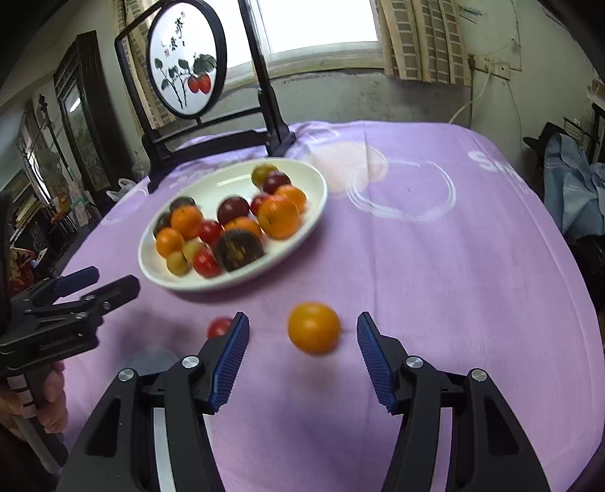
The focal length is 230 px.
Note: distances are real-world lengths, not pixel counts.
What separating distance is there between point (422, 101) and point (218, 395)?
1112mm

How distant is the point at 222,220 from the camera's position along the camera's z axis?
0.26 meters

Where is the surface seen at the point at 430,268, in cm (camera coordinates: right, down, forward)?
(11.5, 1.0, 19.0)

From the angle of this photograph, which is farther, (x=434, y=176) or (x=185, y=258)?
(x=434, y=176)

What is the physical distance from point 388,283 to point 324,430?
0.13m

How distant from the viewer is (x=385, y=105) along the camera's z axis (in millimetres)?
804

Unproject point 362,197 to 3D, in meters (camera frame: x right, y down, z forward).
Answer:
(0.073, -0.074, 0.275)

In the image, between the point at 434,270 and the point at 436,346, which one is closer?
the point at 436,346

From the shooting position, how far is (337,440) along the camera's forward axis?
0.388 feet

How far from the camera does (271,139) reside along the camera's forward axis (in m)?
0.38

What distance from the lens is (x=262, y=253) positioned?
0.685ft

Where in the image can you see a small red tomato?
(219, 327)

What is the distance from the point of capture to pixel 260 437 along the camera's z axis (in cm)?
12.6

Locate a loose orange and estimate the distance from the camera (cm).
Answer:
(313, 327), 15.2 cm

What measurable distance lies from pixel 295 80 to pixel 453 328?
1.07m

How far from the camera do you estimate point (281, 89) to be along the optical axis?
843 mm

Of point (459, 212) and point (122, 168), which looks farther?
point (122, 168)

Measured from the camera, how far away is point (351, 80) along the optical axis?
0.76 meters

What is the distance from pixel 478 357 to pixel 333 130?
478 millimetres
